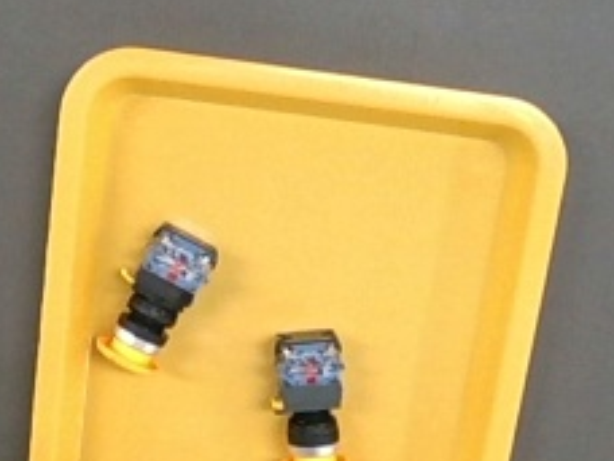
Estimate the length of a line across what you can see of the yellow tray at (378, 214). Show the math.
Actual size ≈ 26.6 cm
Edge pixels: (41, 334), (522, 394)
Size in the image = sqrt((522 - 41)^2 + (394 - 334)^2) = 485 px
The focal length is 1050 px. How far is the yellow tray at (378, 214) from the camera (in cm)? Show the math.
Distance = focal length * actual size / size in the image = 1050 * 26.6 / 485 = 57.6 cm
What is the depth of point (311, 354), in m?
0.565
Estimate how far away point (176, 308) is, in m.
0.559
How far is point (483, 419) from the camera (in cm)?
58.7
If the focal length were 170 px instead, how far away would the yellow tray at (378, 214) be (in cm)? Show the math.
Distance = focal length * actual size / size in the image = 170 * 26.6 / 485 = 9.3 cm
